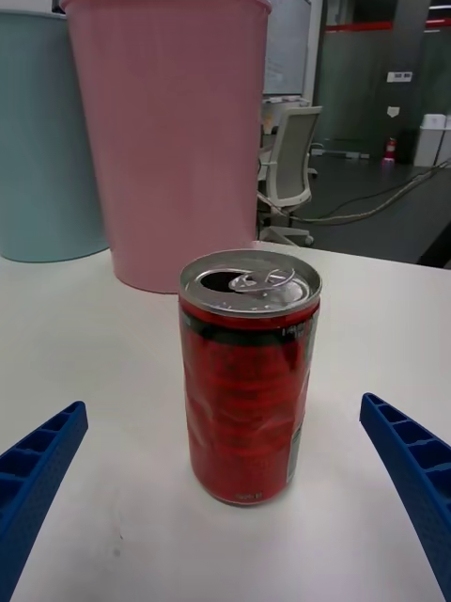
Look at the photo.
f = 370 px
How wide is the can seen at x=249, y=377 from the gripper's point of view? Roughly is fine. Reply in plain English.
Close to 5 cm.
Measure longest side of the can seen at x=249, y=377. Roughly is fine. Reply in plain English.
About 11 cm.
